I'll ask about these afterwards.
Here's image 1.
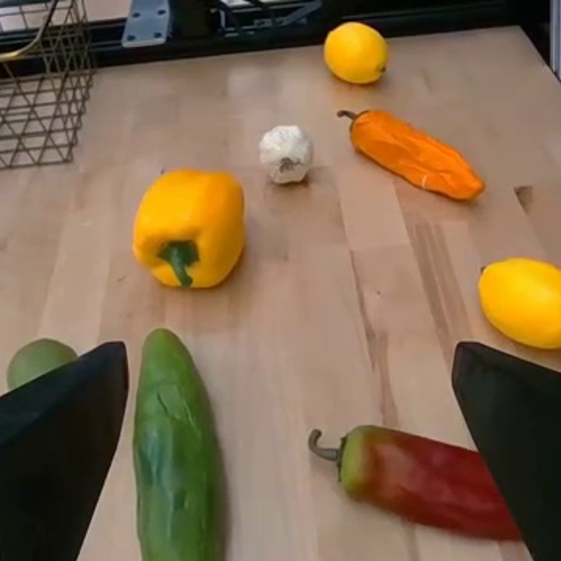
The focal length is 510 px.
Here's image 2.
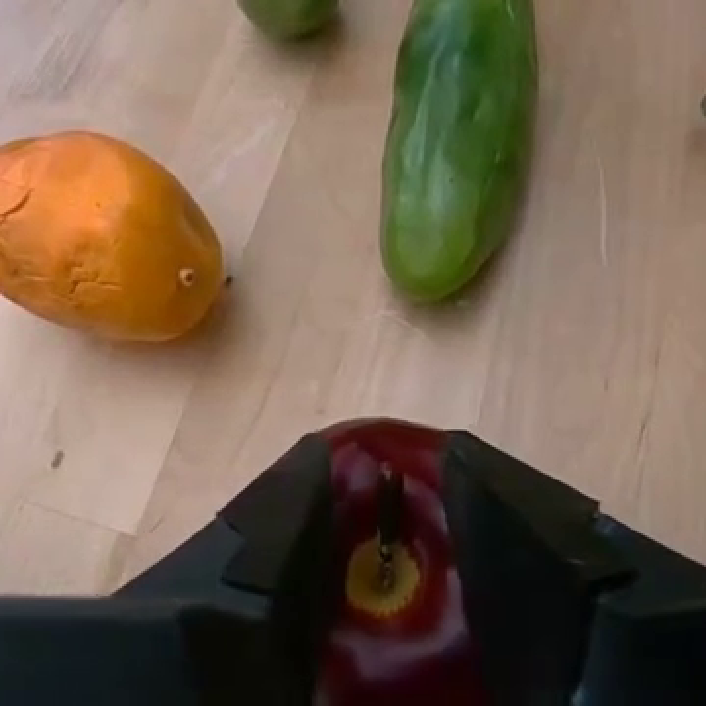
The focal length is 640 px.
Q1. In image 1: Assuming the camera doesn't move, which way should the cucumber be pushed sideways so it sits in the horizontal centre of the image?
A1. Right

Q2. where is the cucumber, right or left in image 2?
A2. Right

